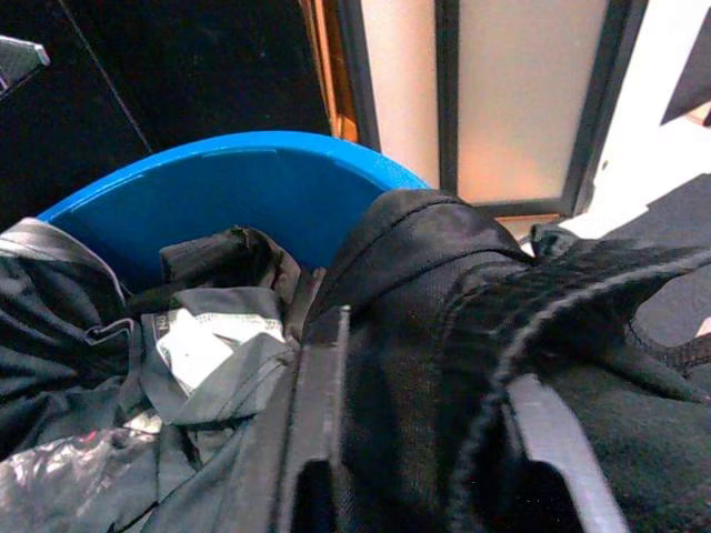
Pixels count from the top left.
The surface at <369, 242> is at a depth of 14.3 cm.
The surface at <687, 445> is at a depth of 7.8 cm.
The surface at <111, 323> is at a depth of 27.9 cm.
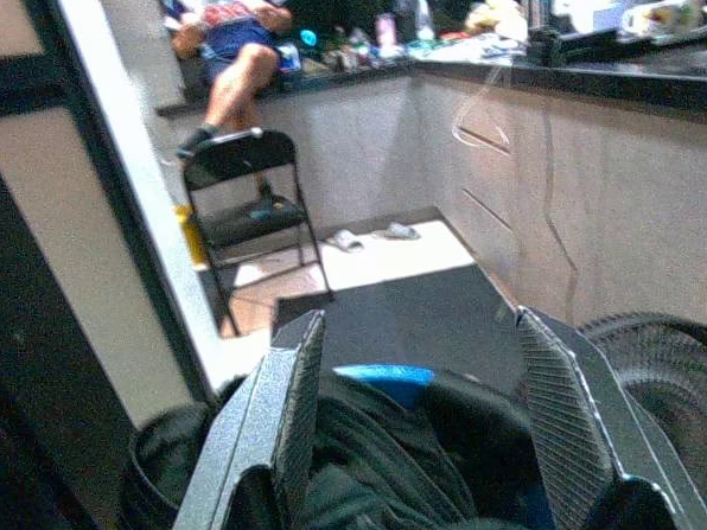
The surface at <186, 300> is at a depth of 118.1 cm.
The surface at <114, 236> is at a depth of 97.0 cm.
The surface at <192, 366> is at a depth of 114.0 cm.
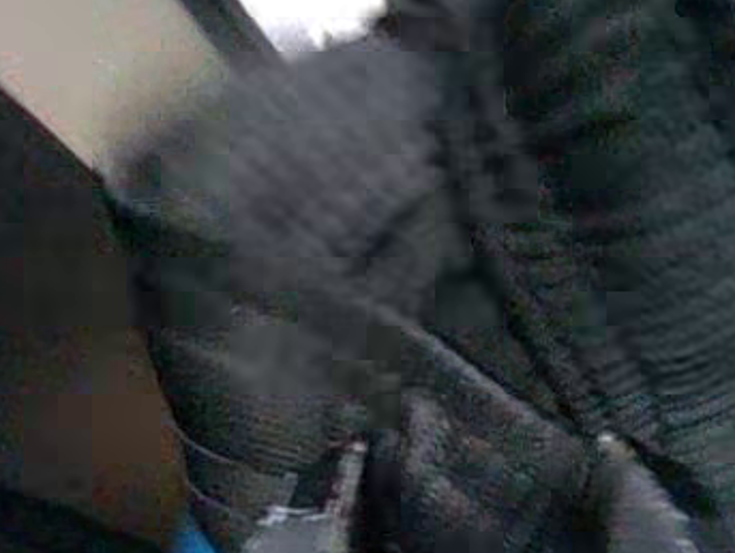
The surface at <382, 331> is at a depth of 10.7 cm.
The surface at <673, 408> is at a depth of 11.1 cm.
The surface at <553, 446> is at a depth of 10.4 cm.
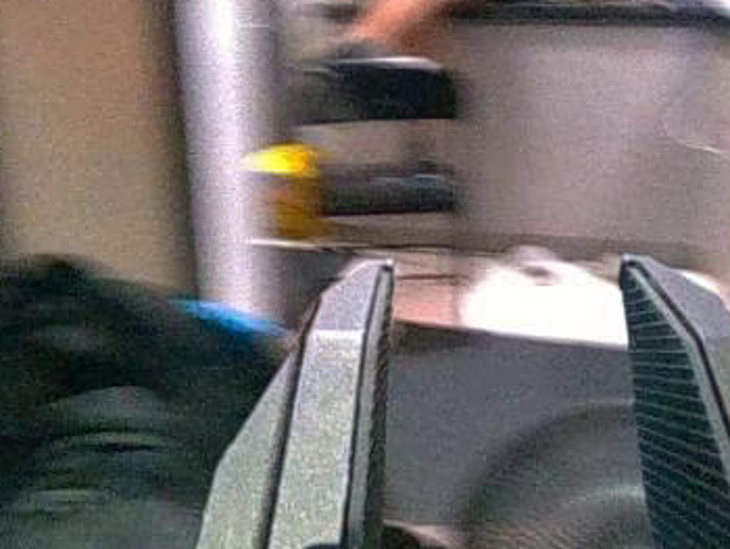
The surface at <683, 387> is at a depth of 8.6 cm.
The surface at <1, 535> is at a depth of 49.8 cm.
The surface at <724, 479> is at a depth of 7.5 cm.
